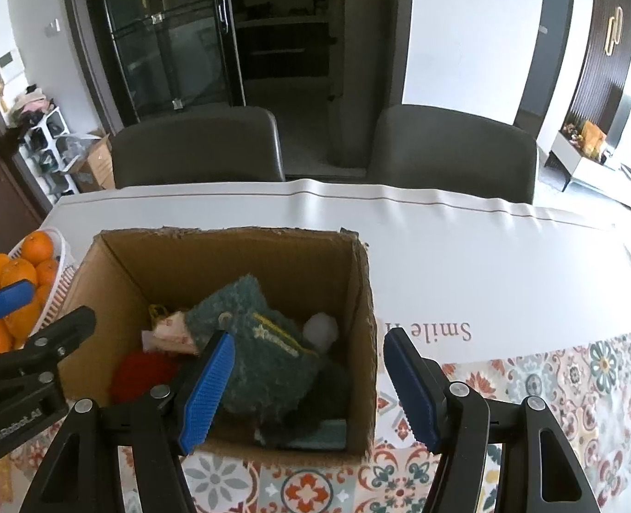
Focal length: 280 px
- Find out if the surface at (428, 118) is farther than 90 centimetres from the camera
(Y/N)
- N
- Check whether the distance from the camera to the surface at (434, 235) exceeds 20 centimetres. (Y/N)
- Y
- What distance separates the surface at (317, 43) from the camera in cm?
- 225.8 centimetres
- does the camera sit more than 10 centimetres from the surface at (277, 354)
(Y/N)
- Y
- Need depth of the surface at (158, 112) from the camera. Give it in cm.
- 123.2 centimetres
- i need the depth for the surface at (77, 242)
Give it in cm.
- 40.1 centimetres
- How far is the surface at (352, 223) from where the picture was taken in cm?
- 40.8 centimetres
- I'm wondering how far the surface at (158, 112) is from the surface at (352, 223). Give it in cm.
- 143.4 centimetres
